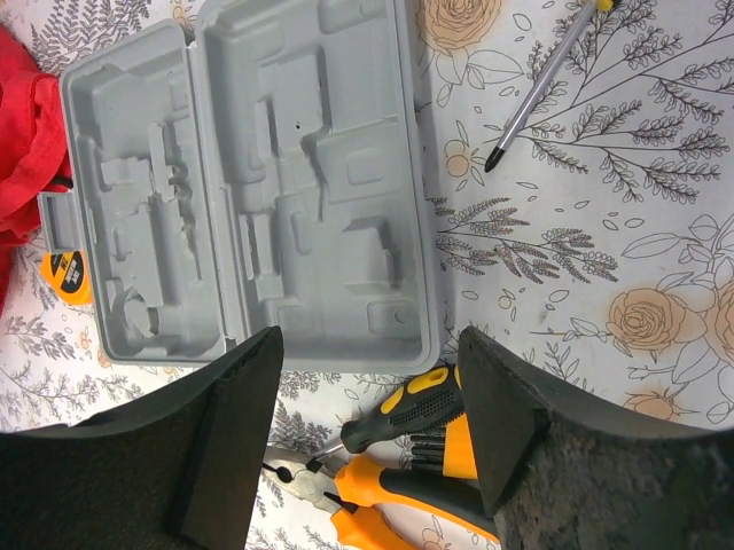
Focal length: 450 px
Prompt: An arm moving in from the image's right side grabs the first object it reaches horizontally. Which is it, the orange-and-black pliers at column 348, row 492 or the round orange tape measure at column 64, row 269?
Response: The orange-and-black pliers

Prompt: When swapping the orange-and-black pliers at column 348, row 492 and the round orange tape measure at column 64, row 269, which object travels toward the right of the frame: the orange-and-black pliers at column 348, row 492 or the round orange tape measure at column 64, row 269?
Response: The round orange tape measure

Prompt: Suppose the wrist-camera picture is spun 180 degrees. Of the orange-and-black pliers at column 348, row 492 or the black-yellow screwdriver at column 427, row 401, which ends up closer to the image's bottom?
Response: The black-yellow screwdriver

Prompt: If the case at column 246, row 197 were pushed to the right in the image, would it end up nearer the photo's centre?
Response: Yes

